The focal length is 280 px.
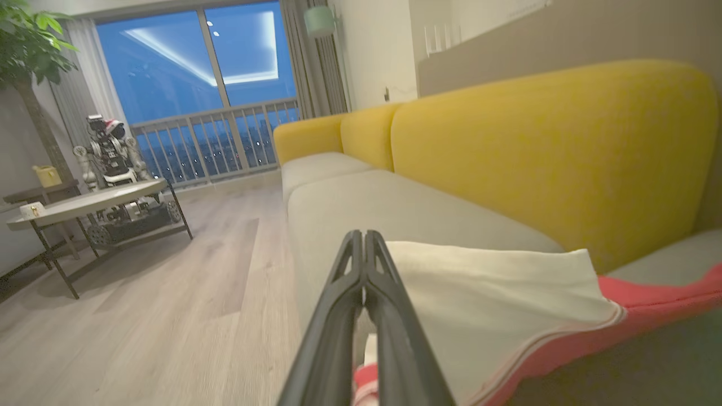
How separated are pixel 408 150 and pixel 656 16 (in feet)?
2.752

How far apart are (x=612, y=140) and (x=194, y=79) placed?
333.8 cm

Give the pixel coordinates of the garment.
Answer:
(648, 299)

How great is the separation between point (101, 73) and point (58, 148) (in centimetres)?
87.2

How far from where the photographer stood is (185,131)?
286.4 cm

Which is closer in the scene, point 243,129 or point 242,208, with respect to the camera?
point 242,208

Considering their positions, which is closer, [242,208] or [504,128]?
[504,128]

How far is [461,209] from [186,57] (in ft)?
10.313

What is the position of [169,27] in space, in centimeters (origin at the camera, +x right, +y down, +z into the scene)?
(-184.2, -163.4, 260.6)

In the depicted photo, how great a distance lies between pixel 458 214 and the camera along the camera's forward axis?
0.735 meters

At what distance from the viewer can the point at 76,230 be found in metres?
1.907

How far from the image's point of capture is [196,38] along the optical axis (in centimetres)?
269.5

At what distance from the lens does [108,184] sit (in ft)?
6.206

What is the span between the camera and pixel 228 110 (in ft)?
9.557

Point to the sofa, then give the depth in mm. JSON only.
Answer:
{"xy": [541, 146], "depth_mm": 593}

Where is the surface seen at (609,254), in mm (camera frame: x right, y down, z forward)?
(481, 115, 510)

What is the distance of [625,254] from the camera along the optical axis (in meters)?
0.496

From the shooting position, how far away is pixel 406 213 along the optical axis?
0.788 m

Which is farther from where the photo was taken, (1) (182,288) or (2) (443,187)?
(1) (182,288)
